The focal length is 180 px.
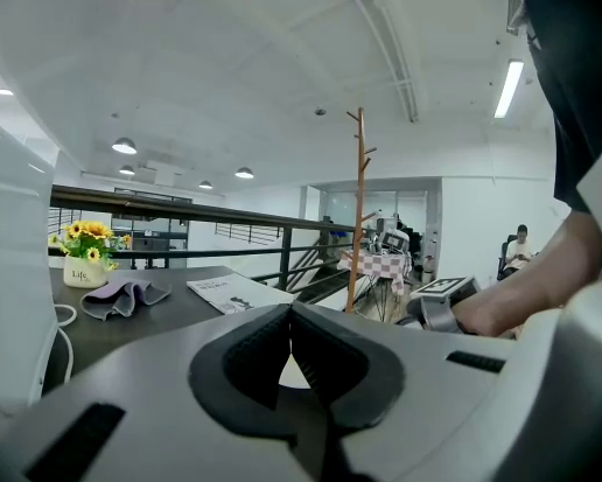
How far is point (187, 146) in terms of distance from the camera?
4.509 meters

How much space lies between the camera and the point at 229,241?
6.253 meters

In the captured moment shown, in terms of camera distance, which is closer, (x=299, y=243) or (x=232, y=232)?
(x=299, y=243)

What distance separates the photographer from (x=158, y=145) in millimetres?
4083

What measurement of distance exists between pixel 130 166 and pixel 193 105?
10.378 feet

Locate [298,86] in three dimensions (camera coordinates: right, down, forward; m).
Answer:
(-0.008, -2.858, 2.589)

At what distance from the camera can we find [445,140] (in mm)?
2706

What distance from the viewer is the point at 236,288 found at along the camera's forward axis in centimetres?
49.3

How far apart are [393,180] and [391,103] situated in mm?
1652

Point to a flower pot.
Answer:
(85, 253)

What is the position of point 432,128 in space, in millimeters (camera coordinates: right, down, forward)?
(2785, -2230, 2804)

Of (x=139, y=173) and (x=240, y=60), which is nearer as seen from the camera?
(x=240, y=60)

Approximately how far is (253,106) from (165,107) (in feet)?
6.886

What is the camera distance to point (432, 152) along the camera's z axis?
290.0 centimetres

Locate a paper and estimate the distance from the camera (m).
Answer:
[236, 292], 0.467 m

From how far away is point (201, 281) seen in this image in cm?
49.8

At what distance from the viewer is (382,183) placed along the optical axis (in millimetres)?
4020

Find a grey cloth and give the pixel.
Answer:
[121, 297]

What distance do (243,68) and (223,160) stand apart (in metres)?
3.844
